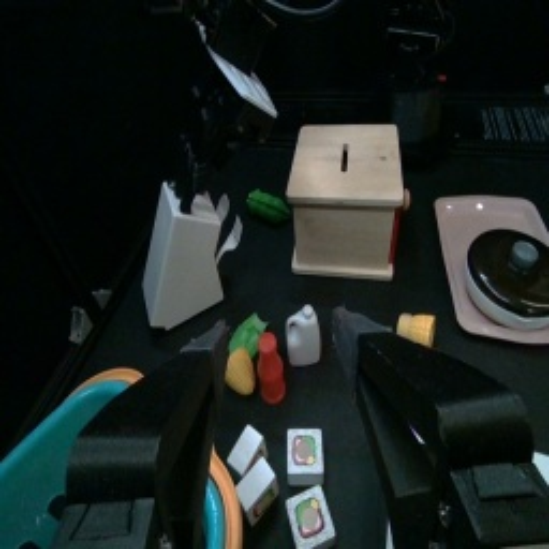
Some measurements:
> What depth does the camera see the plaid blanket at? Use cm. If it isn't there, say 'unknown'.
unknown
> What's the 3D distance the wooden box at 348,194 to pixel 28,26? Use cm. If it isn't there, say 'unknown'.
approx. 41.4 cm
